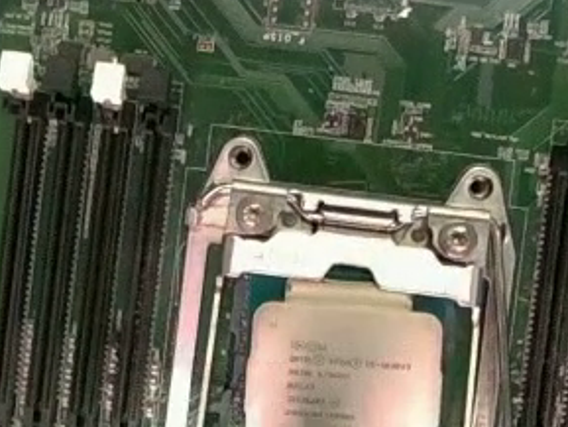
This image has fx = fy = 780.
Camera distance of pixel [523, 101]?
18.2 cm
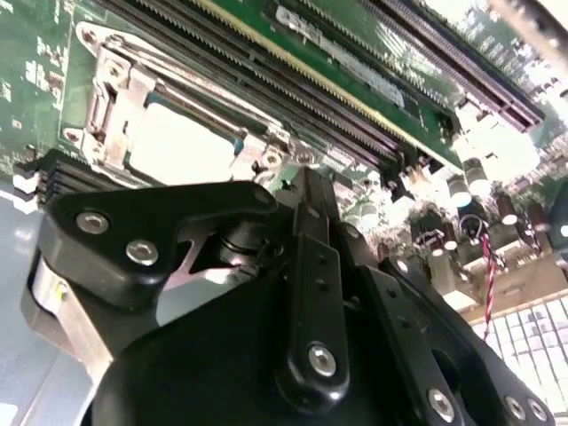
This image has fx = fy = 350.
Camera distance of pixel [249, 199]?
10.7 cm
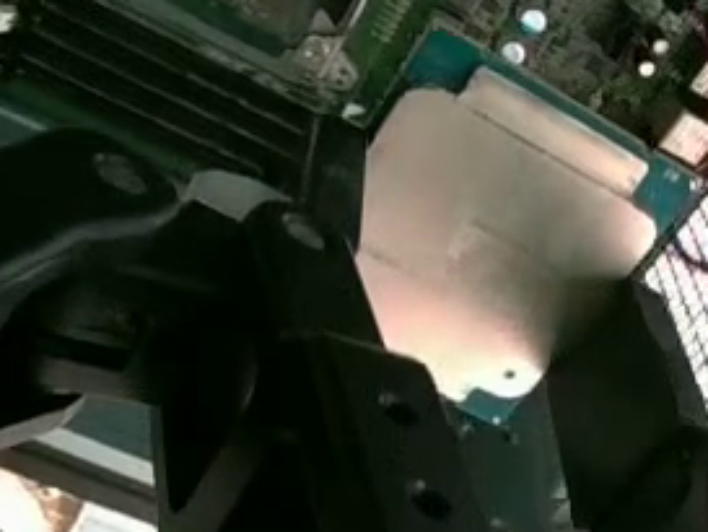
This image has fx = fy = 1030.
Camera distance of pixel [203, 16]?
34.5 cm
